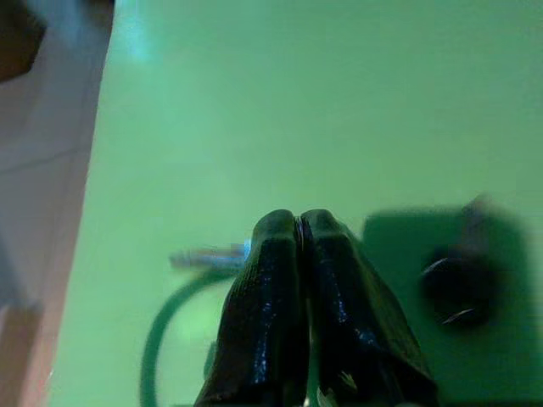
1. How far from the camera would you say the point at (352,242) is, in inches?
3.1 inches
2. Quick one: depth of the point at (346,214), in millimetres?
119 millimetres
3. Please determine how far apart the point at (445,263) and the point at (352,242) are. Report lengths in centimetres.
4.0 centimetres
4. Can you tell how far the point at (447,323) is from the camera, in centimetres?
9.1 centimetres
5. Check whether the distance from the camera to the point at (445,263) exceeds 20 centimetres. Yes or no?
no
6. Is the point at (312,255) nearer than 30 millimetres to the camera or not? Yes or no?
no
